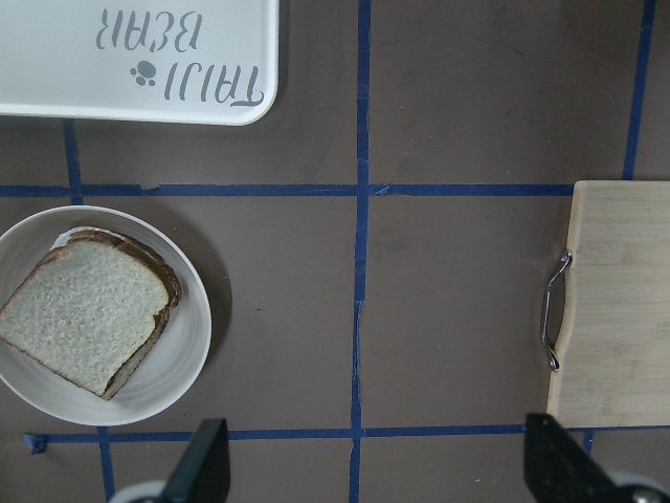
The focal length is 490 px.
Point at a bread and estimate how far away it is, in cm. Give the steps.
Position in the image: (89, 311)
Endpoints: (34, 268), (154, 343)
Apparent size = √((154 − 34)² + (343 − 268)²) = 142 px
True size ≈ 11.0 cm
Depth = focal length × true size / apparent size = 490 × 11.0 / 142 = 38.0 cm
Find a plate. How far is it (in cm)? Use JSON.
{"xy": [171, 367], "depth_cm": 44.8}
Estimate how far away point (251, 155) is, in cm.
41.6
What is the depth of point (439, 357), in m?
0.467
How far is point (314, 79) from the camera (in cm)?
40.4
